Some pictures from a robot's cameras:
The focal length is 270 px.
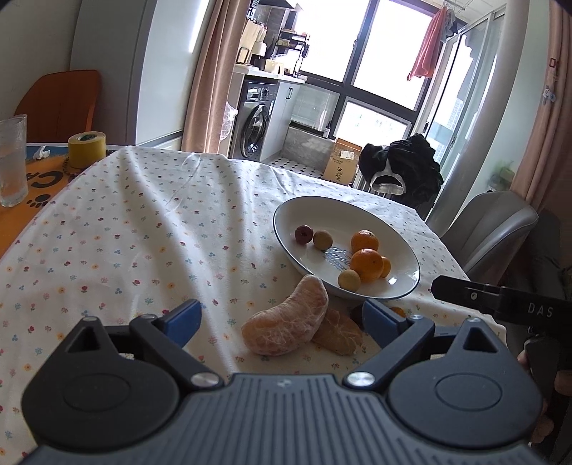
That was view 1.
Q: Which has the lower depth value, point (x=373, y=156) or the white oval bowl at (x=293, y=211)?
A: It looks like the white oval bowl at (x=293, y=211) is nearer.
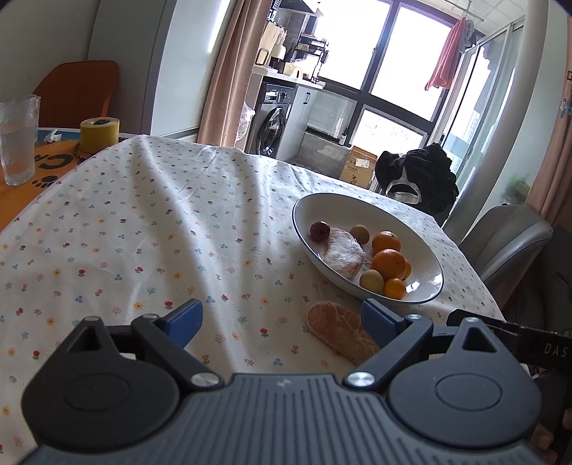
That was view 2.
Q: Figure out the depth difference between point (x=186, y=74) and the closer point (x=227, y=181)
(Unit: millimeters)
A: by 466 millimetres
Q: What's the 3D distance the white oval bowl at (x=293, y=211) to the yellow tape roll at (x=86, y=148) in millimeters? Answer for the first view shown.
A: Straight line: 395 millimetres.
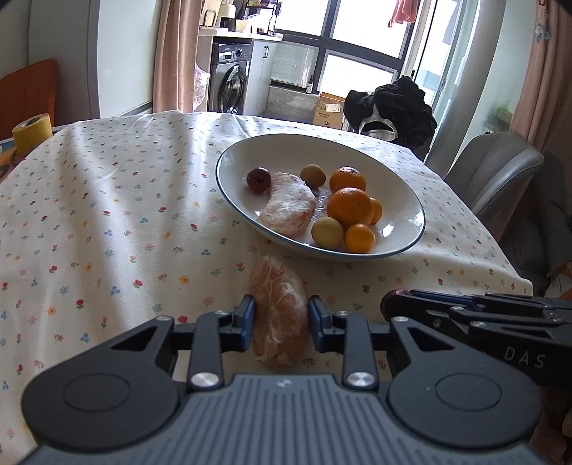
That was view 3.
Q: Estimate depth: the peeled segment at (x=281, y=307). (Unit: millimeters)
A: Its depth is about 132 millimetres.
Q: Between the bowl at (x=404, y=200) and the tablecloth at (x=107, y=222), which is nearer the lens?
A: Looks like the tablecloth.
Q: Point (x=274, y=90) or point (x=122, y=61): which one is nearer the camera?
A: Point (x=122, y=61) is in front.
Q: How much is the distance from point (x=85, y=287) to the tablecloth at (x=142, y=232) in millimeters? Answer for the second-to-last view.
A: Around 94 millimetres.
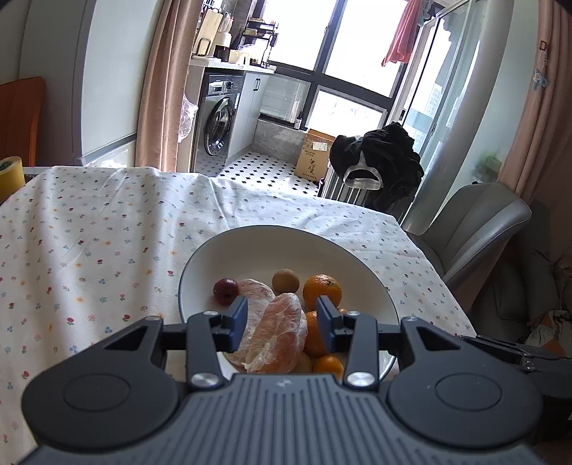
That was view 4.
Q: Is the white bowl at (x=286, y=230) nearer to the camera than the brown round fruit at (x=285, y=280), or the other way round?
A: Looks like the brown round fruit.
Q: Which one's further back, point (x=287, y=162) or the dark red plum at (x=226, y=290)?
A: It would be point (x=287, y=162).
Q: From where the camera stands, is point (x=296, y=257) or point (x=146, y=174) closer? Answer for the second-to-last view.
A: Point (x=296, y=257) is nearer the lens.
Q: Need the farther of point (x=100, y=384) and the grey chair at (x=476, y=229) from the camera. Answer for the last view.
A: Farther: the grey chair at (x=476, y=229)
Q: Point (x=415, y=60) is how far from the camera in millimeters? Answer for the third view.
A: Roughly 1715 millimetres.
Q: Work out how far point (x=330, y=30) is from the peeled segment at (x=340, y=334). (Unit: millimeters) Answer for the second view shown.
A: Best guess: 3144 millimetres.
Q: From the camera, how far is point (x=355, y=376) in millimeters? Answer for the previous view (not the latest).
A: 60 millimetres from the camera.
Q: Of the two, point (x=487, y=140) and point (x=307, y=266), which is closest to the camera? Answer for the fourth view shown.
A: It looks like point (x=307, y=266) is nearer.
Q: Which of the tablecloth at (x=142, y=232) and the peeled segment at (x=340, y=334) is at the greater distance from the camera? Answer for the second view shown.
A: I think the tablecloth.
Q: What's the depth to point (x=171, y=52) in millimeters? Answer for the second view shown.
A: I'd say 725 millimetres.
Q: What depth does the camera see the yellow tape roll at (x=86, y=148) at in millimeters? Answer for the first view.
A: Close to 368 millimetres.
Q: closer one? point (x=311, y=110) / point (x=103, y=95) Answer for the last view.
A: The closer one is point (x=103, y=95).
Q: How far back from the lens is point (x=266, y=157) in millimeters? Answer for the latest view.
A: Around 2756 millimetres.
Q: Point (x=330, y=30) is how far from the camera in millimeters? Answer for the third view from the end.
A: About 2226 millimetres from the camera.
